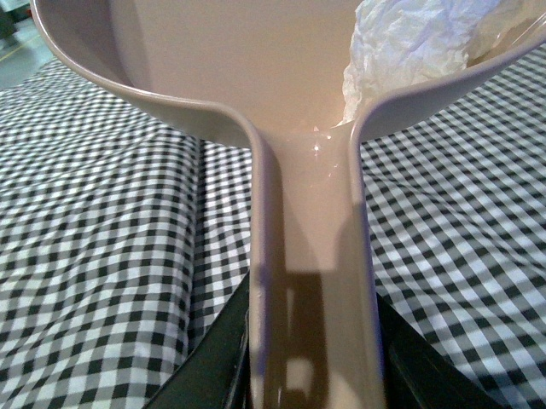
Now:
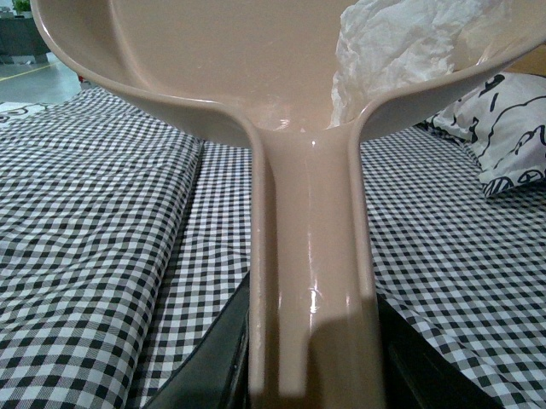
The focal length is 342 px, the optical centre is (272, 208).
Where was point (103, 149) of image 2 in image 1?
[75, 131]
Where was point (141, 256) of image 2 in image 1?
[149, 290]
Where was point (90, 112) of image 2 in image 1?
[56, 85]
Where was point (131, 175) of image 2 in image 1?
[116, 160]
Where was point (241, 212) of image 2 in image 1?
hidden
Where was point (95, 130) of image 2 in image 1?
[63, 108]
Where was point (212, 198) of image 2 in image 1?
[230, 165]
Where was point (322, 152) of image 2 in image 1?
moved
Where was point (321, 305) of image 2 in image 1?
moved
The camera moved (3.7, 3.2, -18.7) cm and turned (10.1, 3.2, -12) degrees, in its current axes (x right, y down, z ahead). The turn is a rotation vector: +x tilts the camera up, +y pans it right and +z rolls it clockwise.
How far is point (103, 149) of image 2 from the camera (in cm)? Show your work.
Same point in image 1: (75, 131)
Lens distortion: small
Without the rotation = (75, 131) rotated by (-10.1, -3.2, 12) degrees = (70, 150)
Shift in x = 70 - 103 = -33 px
Pixels from centre = 70 - 272 = -202 px
Depth = (focal length * move right - pixels from centre * move ahead) / shift = (342 * 3.7 - (-202) * (-18.7)) / (-33) = (1265.4 - 3777.4) / (-33) = -2512 / (-33) = 76.1 cm
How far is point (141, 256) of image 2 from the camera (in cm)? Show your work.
Same point in image 1: (149, 290)
Lens distortion: small
Without the rotation = (149, 290) rotated by (-10.1, -3.2, 12) degrees = (97, 327)
Shift in y = 327 - 256 = 71 px
Pixels from centre = 327 - 208 = 119 px
Depth = (focal length * move down - pixels from centre * move ahead) / shift = (342 * 3.2 - 119 * (-18.7)) / 71 = (1094.4 - (-2225.3)) / 71 = 3319.7 / 71 = 46.8 cm
